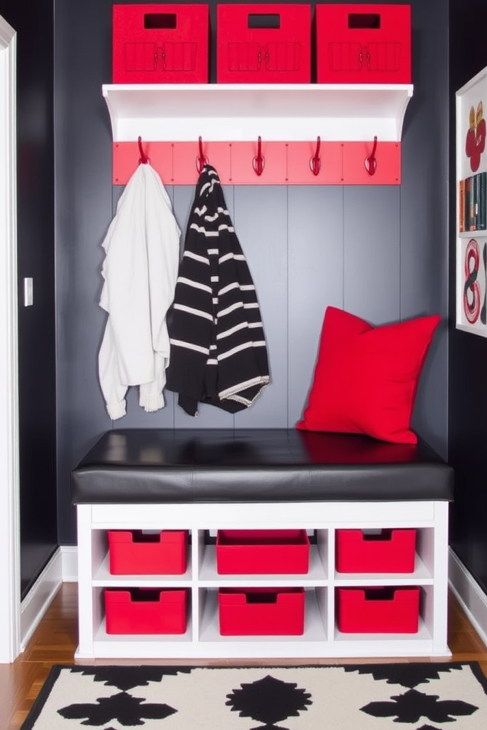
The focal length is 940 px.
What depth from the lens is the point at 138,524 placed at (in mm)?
3018

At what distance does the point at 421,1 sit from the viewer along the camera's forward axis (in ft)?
11.9

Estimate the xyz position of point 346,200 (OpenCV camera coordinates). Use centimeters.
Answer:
(40, -64, 365)

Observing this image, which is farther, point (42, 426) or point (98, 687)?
point (42, 426)

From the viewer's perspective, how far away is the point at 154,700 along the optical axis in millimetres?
2645

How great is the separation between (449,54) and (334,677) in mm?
2344

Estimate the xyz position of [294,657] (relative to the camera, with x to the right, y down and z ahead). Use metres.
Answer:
(0.16, 0.93, 3.00)

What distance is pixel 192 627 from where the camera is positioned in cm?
303

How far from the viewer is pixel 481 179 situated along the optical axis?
122 inches

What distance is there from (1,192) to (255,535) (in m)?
1.40

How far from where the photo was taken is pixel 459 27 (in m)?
3.46

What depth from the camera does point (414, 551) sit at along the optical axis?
3045 millimetres

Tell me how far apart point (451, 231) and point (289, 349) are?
0.78 m

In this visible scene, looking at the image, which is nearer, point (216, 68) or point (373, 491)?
point (373, 491)

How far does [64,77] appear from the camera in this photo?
12.0ft

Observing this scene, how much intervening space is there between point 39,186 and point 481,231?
5.19 feet

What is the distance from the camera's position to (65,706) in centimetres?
261

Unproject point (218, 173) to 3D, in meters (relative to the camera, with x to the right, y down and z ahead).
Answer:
(-0.10, -0.73, 3.60)

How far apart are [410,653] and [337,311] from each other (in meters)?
1.27

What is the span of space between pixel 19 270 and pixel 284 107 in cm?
117
